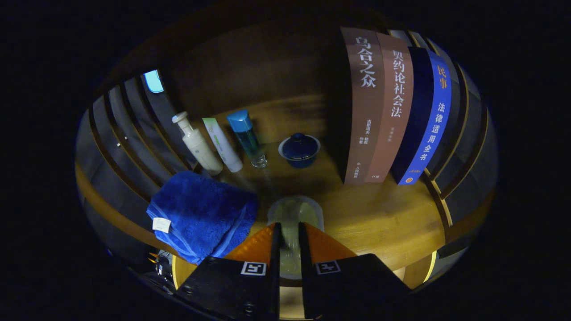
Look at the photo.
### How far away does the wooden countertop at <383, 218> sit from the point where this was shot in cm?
Looking through the camera, the wooden countertop at <383, 218> is about 17.3 centimeters away.

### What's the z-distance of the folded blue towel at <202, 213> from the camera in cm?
The camera sees the folded blue towel at <202, 213> at a depth of 17.0 centimeters.

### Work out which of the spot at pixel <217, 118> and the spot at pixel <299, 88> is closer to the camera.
For the spot at pixel <217, 118> versus the spot at pixel <299, 88>, closer to the camera is the spot at pixel <299, 88>.

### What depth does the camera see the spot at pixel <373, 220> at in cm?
From the viewpoint of this photo, the spot at pixel <373, 220> is 17.6 centimeters away.

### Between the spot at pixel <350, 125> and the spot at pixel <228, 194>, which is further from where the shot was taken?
When the spot at pixel <228, 194> and the spot at pixel <350, 125> are compared by camera distance, the farther is the spot at pixel <228, 194>.

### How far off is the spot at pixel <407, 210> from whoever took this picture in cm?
In this image, the depth of the spot at pixel <407, 210> is roughly 16.7 centimeters.

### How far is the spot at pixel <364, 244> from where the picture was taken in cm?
The spot at pixel <364, 244> is at a depth of 15.3 centimeters.

